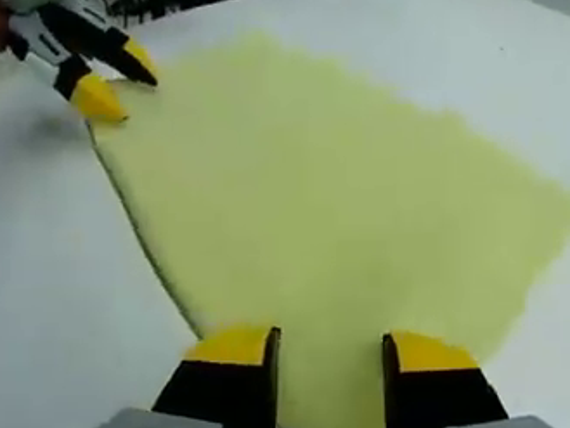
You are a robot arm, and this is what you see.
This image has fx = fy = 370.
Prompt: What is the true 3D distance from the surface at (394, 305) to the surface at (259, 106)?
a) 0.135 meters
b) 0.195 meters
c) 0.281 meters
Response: b

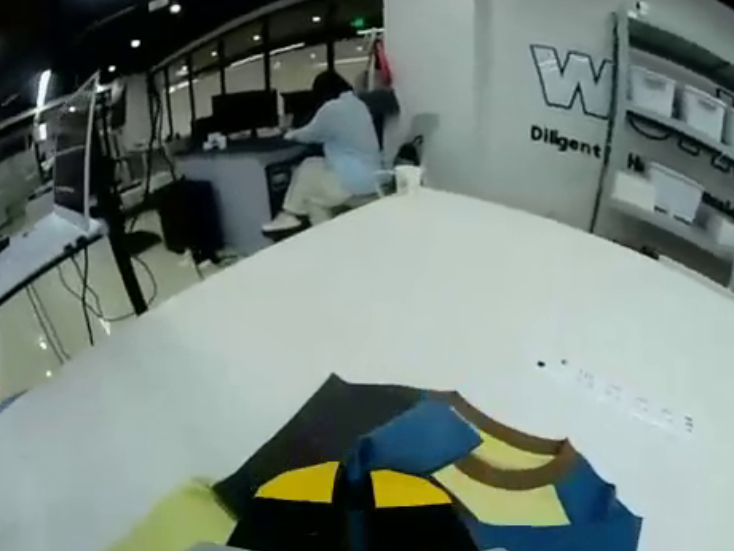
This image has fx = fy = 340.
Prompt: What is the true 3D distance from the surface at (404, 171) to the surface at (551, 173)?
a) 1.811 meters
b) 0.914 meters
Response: a

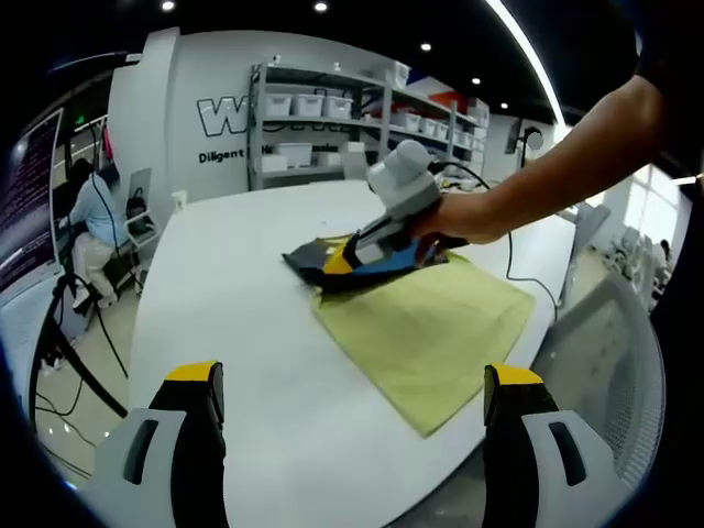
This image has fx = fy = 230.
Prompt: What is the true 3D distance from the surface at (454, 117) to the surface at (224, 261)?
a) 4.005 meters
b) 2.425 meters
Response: a

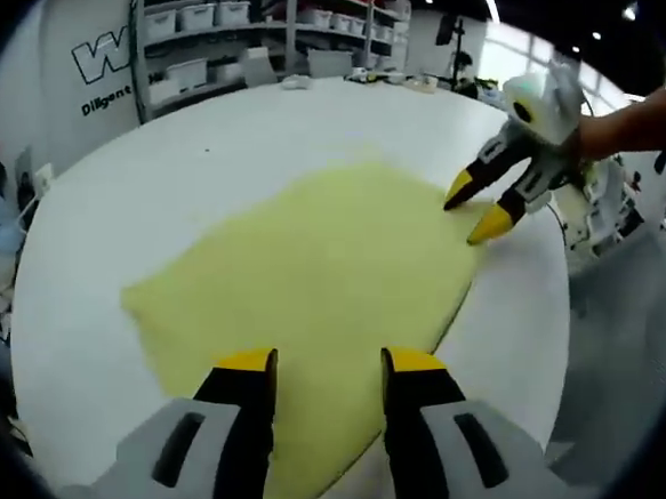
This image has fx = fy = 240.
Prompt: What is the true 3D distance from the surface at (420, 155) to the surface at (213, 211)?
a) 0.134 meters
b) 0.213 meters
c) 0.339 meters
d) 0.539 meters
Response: c

